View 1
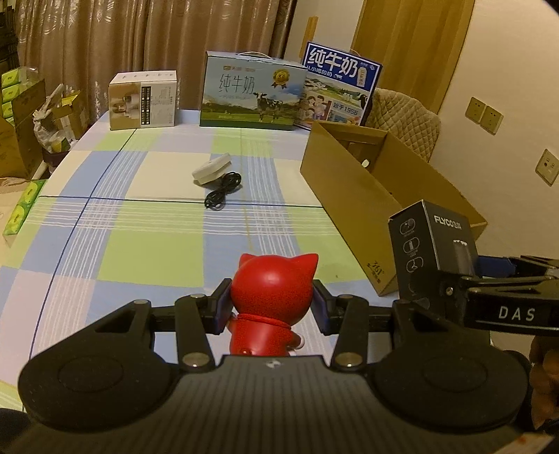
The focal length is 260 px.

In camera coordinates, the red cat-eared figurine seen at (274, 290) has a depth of 12.2 centimeters.
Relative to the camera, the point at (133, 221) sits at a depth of 37.0 centimeters.
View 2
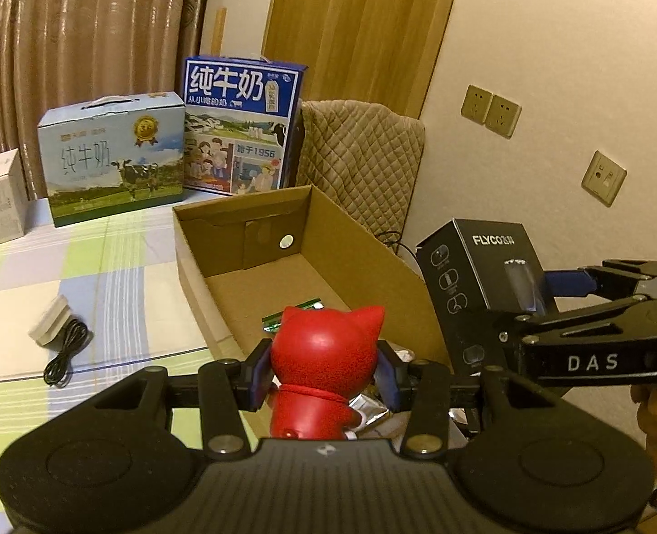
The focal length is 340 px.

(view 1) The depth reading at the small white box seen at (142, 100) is 54.6 centimeters.
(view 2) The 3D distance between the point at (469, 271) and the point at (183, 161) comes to 61.8 centimeters.
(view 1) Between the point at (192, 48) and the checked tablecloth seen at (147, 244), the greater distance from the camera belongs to the point at (192, 48).
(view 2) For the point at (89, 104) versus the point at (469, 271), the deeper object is the point at (89, 104).
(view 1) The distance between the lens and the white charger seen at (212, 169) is 43.3 centimeters.
